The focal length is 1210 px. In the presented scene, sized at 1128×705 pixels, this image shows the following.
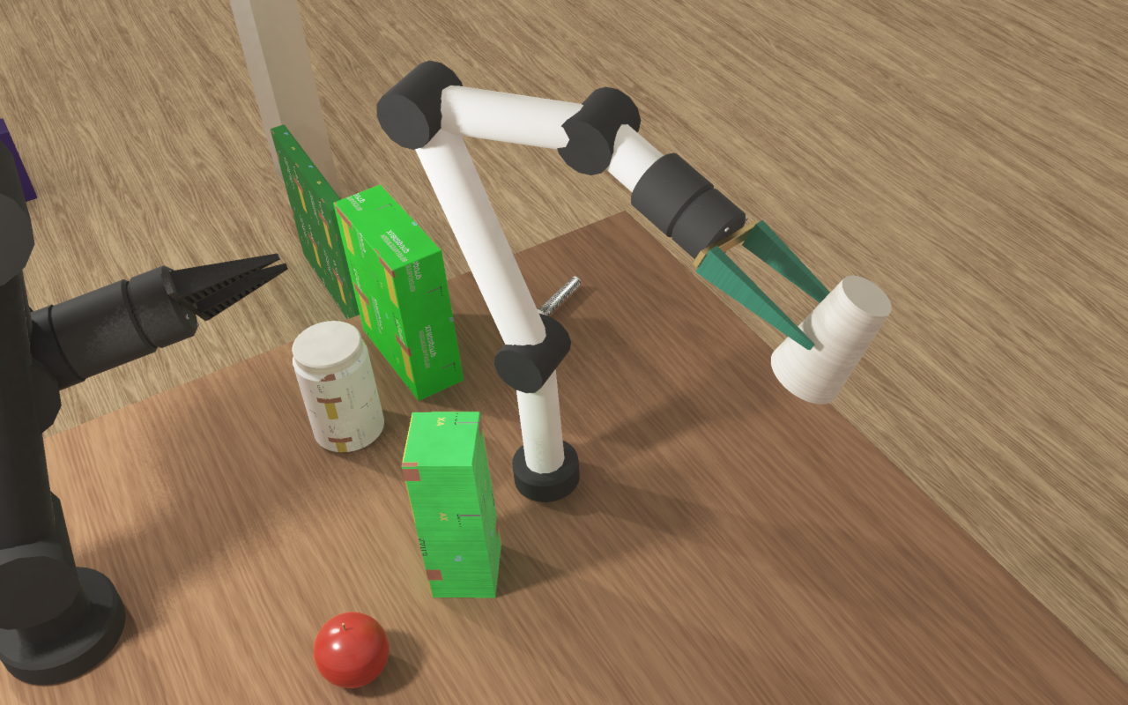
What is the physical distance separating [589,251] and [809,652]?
2.303 feet

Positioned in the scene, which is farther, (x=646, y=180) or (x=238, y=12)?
(x=238, y=12)

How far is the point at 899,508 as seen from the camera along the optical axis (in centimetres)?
134.4

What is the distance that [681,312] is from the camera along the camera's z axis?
1610 mm

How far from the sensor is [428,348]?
1.48m

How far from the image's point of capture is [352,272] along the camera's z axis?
60.79 inches

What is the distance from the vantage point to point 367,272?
1.48m

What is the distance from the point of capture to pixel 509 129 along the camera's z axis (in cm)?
111.0

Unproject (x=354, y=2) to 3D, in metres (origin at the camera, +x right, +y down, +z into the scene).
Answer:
(-0.711, -1.191, 4.127)

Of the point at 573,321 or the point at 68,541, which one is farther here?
the point at 573,321

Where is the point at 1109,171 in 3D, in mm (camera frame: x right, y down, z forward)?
(1411, -468, 3138)

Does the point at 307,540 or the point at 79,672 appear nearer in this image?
the point at 79,672

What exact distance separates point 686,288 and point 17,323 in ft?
2.90

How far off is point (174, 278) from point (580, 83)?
2.69m

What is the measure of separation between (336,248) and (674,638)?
65.20 inches

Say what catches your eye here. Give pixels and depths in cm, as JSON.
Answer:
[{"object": "bolt", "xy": [560, 296], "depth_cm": 162.2}]

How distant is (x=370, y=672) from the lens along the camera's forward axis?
1192 millimetres

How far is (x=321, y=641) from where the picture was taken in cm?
119.4
